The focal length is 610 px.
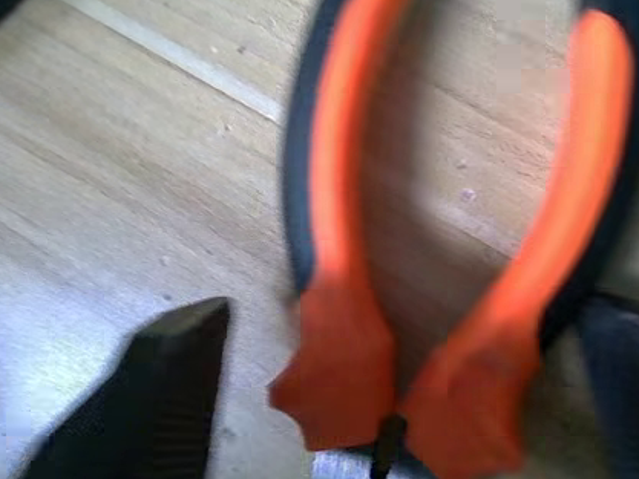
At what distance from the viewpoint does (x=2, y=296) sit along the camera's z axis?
0.134 m

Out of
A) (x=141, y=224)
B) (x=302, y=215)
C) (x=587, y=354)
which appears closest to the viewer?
(x=587, y=354)

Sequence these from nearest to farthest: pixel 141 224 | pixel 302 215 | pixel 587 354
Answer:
pixel 587 354 → pixel 302 215 → pixel 141 224

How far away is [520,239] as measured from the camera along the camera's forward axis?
10.8 cm

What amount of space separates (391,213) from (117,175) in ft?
0.195

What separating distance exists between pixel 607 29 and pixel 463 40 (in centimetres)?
2.7

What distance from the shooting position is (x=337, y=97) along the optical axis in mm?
104

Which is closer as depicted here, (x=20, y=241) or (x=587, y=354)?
(x=587, y=354)

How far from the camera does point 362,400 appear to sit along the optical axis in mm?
97

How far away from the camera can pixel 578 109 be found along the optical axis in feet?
0.313

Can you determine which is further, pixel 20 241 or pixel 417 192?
pixel 20 241

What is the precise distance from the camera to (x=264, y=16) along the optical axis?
0.125m

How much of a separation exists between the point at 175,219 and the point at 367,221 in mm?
41

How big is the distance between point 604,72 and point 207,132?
75mm

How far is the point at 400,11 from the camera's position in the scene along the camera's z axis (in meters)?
0.111

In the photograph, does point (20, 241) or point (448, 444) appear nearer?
point (448, 444)

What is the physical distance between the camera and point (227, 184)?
4.87 inches

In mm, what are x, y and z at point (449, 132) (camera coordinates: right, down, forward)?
(24, -20, 113)

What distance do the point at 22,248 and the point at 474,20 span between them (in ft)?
0.345

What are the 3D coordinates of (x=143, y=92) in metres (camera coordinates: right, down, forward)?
(-0.037, -0.031, 0.130)

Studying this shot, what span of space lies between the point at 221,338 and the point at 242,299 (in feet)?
0.107

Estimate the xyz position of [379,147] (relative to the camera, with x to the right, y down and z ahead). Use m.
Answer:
(0.011, -0.017, 0.115)

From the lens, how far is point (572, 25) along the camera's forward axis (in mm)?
109
